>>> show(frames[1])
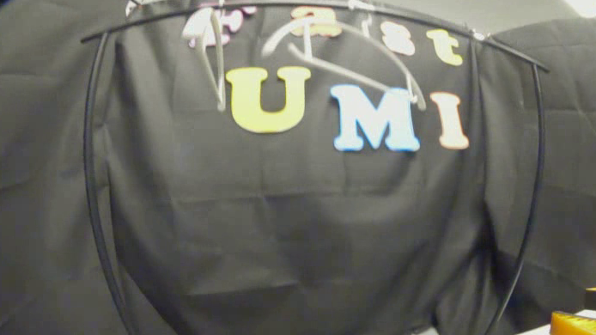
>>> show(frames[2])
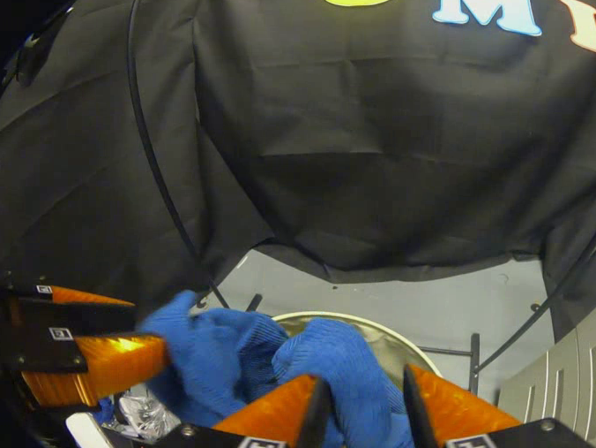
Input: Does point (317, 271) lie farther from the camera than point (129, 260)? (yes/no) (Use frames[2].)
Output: yes
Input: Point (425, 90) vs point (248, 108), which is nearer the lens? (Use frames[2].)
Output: point (425, 90)
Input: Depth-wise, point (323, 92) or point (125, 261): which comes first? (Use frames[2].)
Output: point (323, 92)
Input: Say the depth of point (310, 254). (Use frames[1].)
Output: 85.8 centimeters
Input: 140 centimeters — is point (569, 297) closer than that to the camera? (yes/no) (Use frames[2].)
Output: yes
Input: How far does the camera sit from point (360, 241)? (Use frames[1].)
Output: 85.9 centimeters
